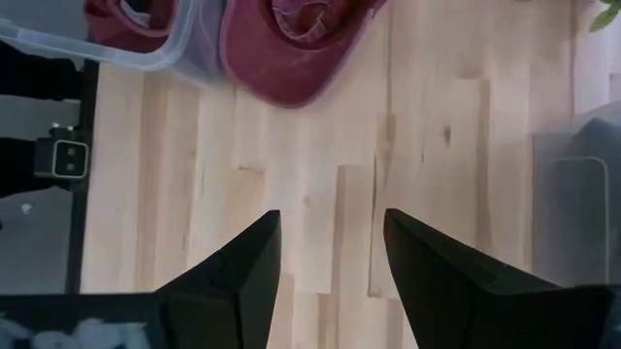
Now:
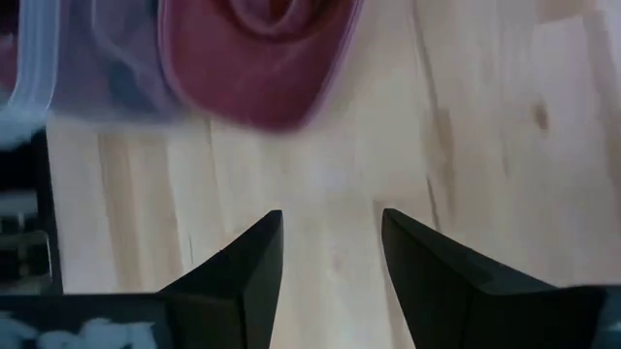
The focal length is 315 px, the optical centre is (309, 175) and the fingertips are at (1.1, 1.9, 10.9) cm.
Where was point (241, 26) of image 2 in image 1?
[277, 30]
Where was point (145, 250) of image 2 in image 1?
[166, 171]
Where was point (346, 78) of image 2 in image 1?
[338, 81]
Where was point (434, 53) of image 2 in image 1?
[394, 80]
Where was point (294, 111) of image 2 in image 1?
[300, 95]
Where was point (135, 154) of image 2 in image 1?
[173, 97]
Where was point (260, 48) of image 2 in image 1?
[286, 48]
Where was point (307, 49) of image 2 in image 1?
[318, 56]
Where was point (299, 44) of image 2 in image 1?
[313, 51]
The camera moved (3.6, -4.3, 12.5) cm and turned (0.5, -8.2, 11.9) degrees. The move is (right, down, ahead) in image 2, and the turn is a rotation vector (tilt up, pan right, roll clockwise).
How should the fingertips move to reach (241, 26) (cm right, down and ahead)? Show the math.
Same point in image 1: (277, 30)
Lens distortion: small
With the camera's turn undone = (277, 30) rotated by (-0.5, 8.2, -11.9) degrees = (293, 40)
Parallax in x = 293 − 241 = 52 px
Pixels from centre = 293 − 309 = -16 px
Depth = (focal length × move right − pixels from centre × move ahead) / parallax = (315 × 3.6 − (-16) × 12.5) / 52 = (1134 − (-200)) / 52 = 1334 / 52 = 25.7 cm
Right of the camera = (x − centre x) × depth / focal length = (241 − 309) × 25.7 / 315 = -5.5 cm
Down from the camera = (y − centre y) × depth / focal length = (26 − 175) × 25.7 / 315 = -12.2 cm
From the fingertips = (right, down, depth) − fingertips = (-5.5, -12.2, 25.7) − (1.1, 1.9, 10.9) = (-6.6, -14.1, 14.8) cm
Between the fingers? no
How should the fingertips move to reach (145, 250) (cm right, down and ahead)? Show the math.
Same point in image 1: (166, 171)
Lens distortion: small
With the camera's turn undone = (166, 171) rotated by (-0.5, 8.2, -11.9) degrees = (219, 197)
Parallax in x = 219 − 145 = 74 px
Pixels from centre = 219 − 309 = -90 px
Depth = (focal length × move right − pixels from centre × move ahead) / parallax = (315 × 3.6 − (-90) × 12.5) / 74 = (1134 − (-1125)) / 74 = 2259 / 74 = 30.5 cm
Right of the camera ≈ -16.1 cm
Down from the camera ≈ 7.3 cm
From the fingertips = (right, down, depth) − fingertips = (-16.1, 7.3, 30.5) − (1.1, 1.9, 10.9) = (-17.2, 5.4, 19.6) cm
Between the fingers? no
